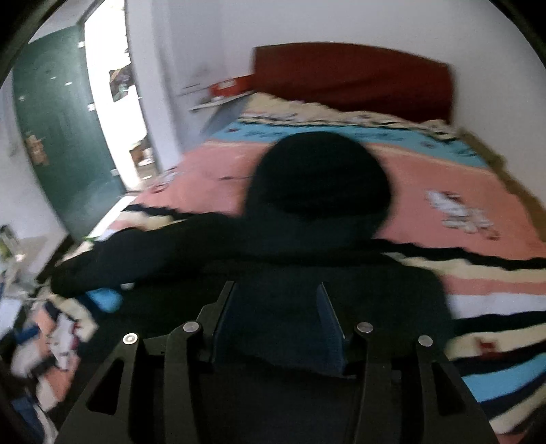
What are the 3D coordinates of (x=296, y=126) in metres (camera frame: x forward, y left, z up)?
(1.022, -0.106, 0.568)

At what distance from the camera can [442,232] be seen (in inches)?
15.69

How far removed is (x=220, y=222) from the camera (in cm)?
40.2

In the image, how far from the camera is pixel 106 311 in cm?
29.3

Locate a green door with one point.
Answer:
(65, 137)

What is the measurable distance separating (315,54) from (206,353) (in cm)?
158.8

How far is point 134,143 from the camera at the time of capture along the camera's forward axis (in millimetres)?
2210

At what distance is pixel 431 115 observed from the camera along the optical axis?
0.98 meters

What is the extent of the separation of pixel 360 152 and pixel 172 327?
1.534 feet

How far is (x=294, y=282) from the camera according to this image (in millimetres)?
317

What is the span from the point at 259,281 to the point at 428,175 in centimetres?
69.7

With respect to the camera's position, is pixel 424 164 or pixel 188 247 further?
pixel 424 164

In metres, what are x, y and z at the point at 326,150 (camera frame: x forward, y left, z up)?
(0.416, -0.105, 0.175)

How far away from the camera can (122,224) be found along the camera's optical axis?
0.52 meters

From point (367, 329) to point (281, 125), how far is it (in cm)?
115.7

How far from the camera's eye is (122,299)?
0.958 ft

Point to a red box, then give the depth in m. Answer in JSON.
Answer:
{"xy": [232, 85], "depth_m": 1.179}

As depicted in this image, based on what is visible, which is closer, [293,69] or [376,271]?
[376,271]

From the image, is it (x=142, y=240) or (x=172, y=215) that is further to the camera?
(x=172, y=215)

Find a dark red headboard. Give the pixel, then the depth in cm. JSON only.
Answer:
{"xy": [351, 79], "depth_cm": 105.4}
